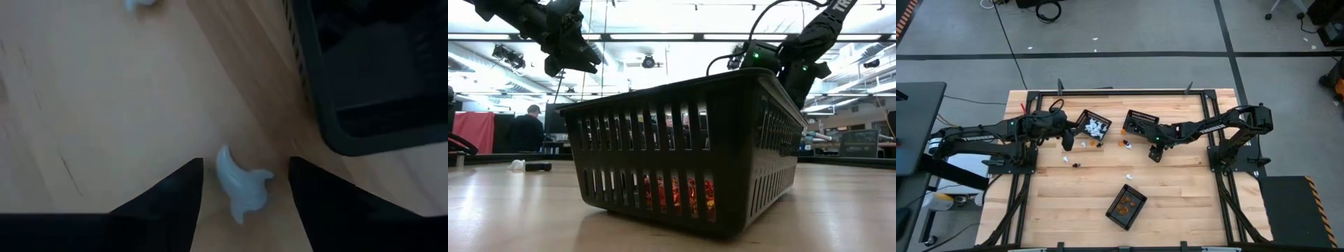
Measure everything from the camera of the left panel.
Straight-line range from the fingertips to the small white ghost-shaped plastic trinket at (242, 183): 9 mm.
